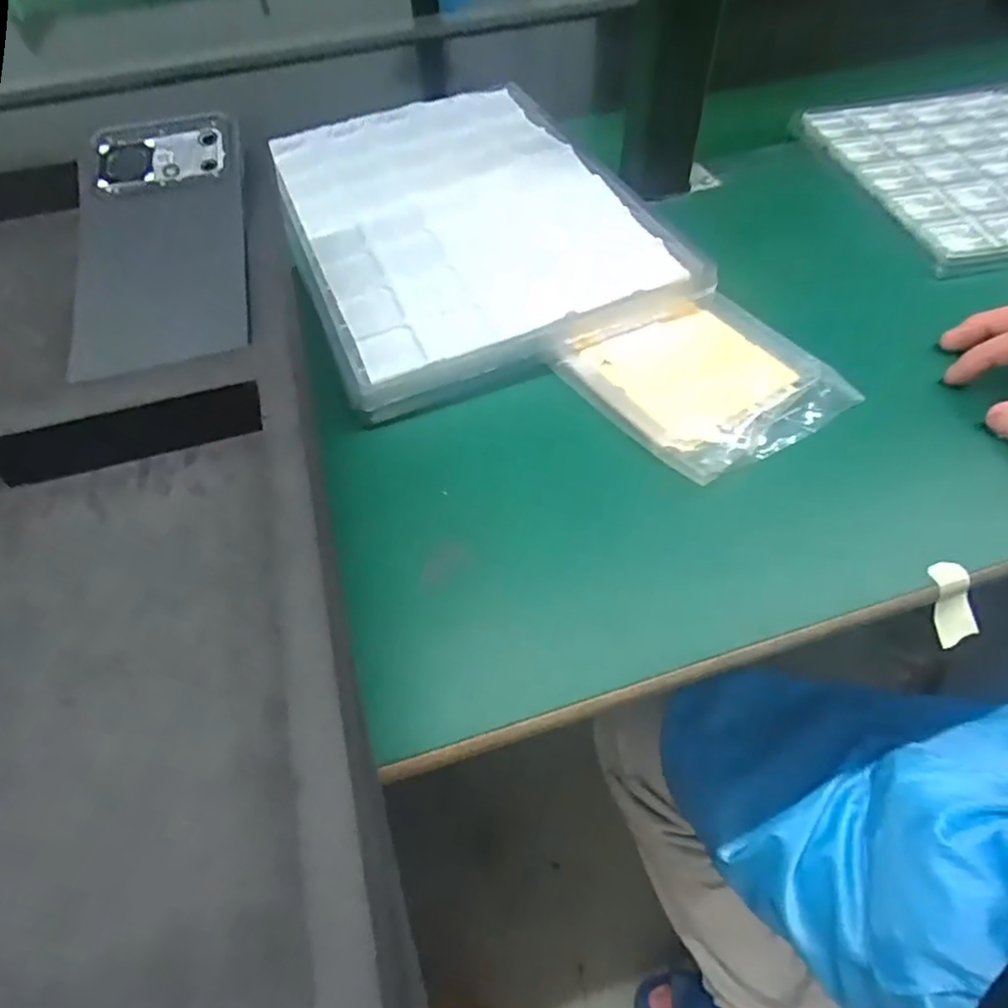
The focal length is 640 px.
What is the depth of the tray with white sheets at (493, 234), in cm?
44.5
